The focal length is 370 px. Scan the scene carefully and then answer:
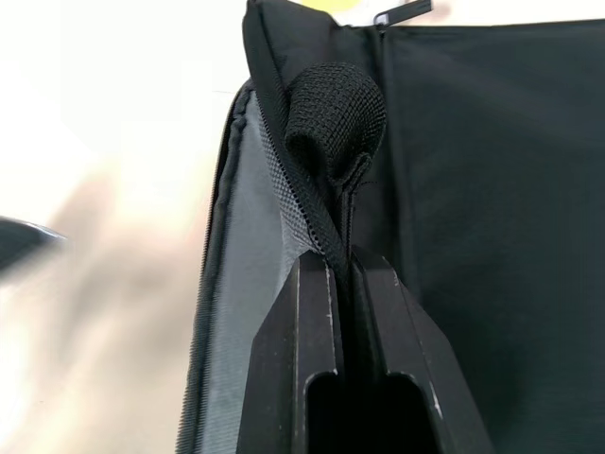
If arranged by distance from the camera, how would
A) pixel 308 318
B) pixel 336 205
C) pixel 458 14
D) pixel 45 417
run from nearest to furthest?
pixel 308 318, pixel 336 205, pixel 45 417, pixel 458 14

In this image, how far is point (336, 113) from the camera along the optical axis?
0.091 metres

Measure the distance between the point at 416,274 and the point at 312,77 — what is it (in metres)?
0.100

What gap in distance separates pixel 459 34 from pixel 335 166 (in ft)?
0.657

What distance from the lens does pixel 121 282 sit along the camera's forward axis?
0.201m

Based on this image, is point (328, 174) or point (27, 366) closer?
point (328, 174)

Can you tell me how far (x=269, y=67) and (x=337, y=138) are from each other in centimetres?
3.2

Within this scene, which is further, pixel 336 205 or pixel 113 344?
pixel 113 344

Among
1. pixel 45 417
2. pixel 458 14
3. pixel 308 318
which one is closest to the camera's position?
pixel 308 318

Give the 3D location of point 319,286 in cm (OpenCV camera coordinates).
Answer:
(0.4, 1.2, 7.3)

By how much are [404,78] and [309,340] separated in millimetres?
201

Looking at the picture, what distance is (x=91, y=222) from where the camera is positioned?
0.739 feet

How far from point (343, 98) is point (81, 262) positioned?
190mm

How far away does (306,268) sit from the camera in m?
0.077

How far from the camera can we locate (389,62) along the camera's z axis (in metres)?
0.225

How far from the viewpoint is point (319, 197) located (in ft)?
0.286

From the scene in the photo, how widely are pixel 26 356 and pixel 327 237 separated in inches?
7.77

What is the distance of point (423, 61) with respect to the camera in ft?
0.740

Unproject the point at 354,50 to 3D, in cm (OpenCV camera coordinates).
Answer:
(3.2, -10.5, 22.1)

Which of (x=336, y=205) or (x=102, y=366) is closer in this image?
(x=336, y=205)

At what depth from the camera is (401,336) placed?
0.207 ft

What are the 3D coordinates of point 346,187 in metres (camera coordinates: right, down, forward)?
(0.012, -0.010, 0.094)

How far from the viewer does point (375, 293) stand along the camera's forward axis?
7.0cm
